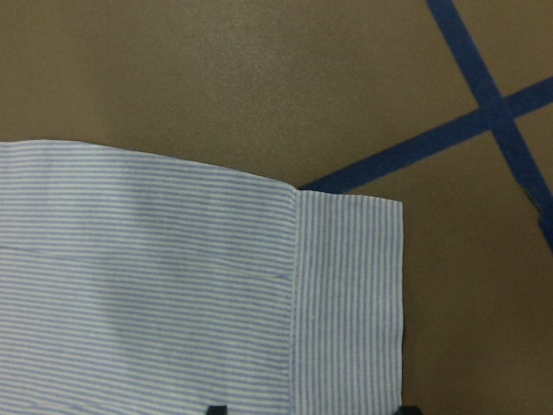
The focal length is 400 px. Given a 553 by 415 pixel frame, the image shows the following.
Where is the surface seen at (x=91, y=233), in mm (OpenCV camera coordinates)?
(-86, 13, 184)

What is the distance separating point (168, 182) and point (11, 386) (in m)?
0.118

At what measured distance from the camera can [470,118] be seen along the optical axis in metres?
0.168

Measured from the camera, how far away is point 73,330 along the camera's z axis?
18.1cm

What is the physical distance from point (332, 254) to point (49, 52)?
0.553 ft

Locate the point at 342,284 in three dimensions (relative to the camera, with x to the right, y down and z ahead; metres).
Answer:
(0.028, 0.033, 0.170)

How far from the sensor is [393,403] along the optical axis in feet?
0.520

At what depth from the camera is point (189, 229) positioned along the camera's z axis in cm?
17.8

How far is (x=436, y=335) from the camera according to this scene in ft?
0.533

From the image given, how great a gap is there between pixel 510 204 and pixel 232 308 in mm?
123

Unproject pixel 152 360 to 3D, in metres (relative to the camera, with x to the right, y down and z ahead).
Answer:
(-0.054, 0.066, 0.171)

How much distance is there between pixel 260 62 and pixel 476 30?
9.4 centimetres

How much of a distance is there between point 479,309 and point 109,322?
15.8cm

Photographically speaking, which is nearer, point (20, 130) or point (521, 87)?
point (521, 87)

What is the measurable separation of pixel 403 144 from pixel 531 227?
0.061 metres

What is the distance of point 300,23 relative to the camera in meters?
0.181

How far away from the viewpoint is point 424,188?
16.9 centimetres

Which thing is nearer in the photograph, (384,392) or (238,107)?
(384,392)

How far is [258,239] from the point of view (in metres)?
0.173

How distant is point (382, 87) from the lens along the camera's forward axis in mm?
174
